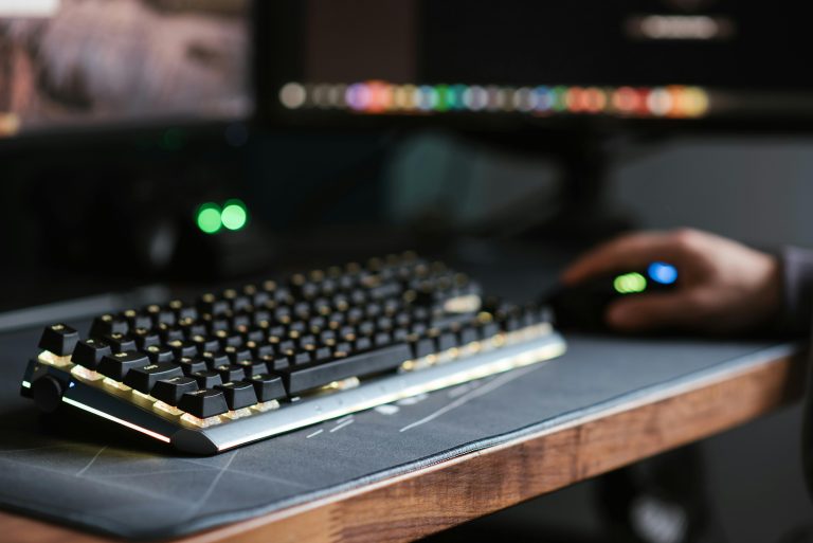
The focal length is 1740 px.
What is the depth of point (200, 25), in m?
1.528
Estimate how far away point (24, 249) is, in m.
1.504
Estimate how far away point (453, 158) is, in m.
2.005
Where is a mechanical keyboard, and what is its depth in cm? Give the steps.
Pixel: (284, 354)
Endpoints: (21, 387), (546, 315)
Size in pixels = √((546 - 21)² + (387 - 315)²) = 530 px
True size ≈ 34.5 cm
Depth = focal length · true size / size in pixels = 1740 · 34.5 / 530 = 113.3 cm
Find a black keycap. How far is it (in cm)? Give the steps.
Pixel: (344, 368)
Endpoints: (285, 383), (411, 353)
Size in pixels = √((411 - 285)² + (383 - 353)²) = 130 px
True size ≈ 8.3 cm
Depth = focal length · true size / size in pixels = 1740 · 8.3 / 130 = 111.1 cm
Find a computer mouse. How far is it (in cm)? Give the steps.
Pixel: (604, 292)
Endpoints: (554, 313), (676, 269)
Size in pixels = √((676 - 554)² + (313 - 269)²) = 130 px
True size ≈ 10.1 cm
Depth = focal length · true size / size in pixels = 1740 · 10.1 / 130 = 135.2 cm
